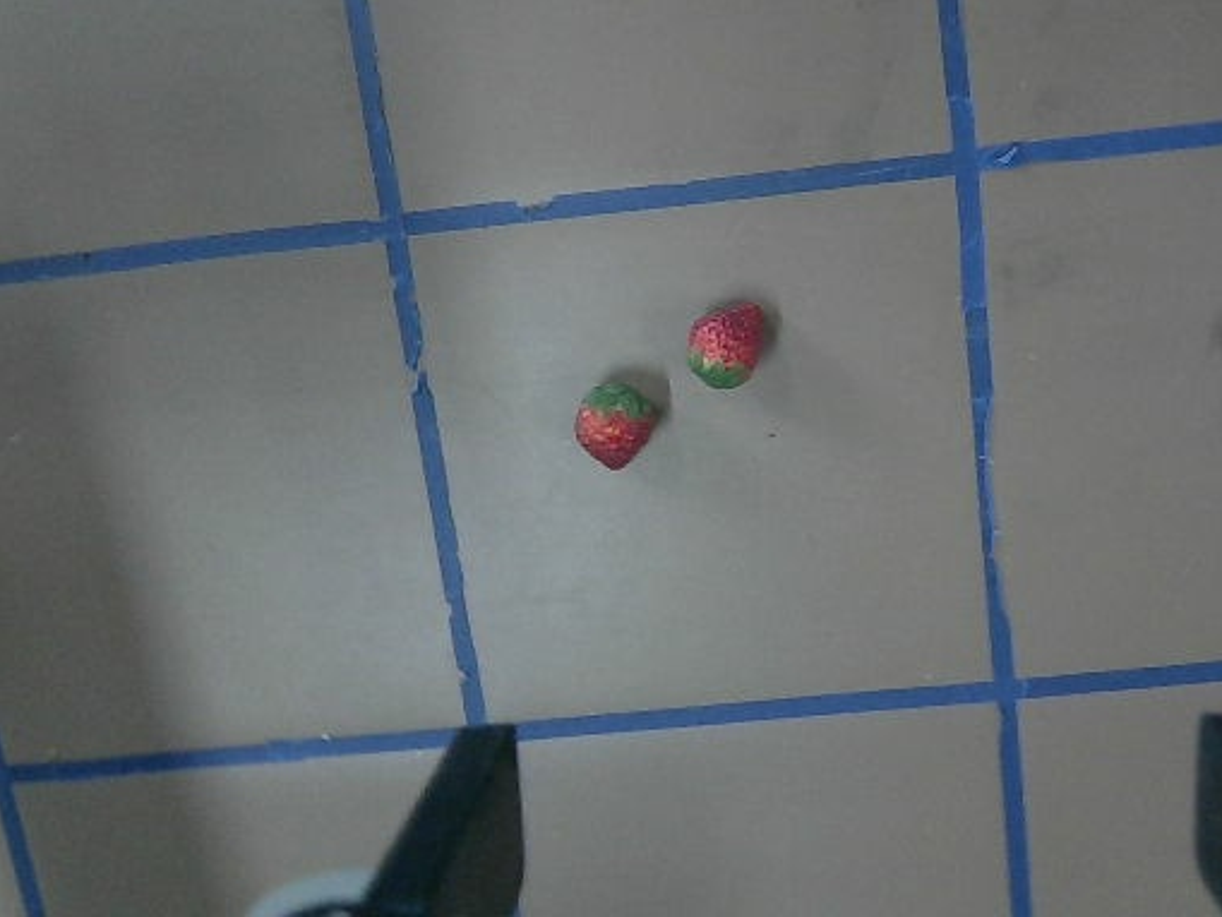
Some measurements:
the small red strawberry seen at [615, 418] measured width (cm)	3.0
